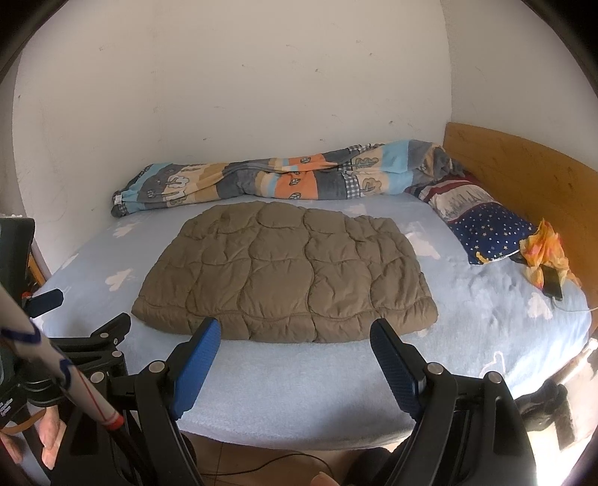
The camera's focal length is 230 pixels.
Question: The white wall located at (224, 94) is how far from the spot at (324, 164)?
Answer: 0.805 meters

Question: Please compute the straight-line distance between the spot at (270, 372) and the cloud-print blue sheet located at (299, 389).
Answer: 0.053 meters

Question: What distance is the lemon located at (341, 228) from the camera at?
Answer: There isn't a lemon in this view.

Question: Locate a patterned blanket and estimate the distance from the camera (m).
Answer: (269, 180), 0.924 meters

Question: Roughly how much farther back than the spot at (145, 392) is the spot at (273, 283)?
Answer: 0.277 meters

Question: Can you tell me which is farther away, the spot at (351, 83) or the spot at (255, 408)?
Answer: the spot at (351, 83)

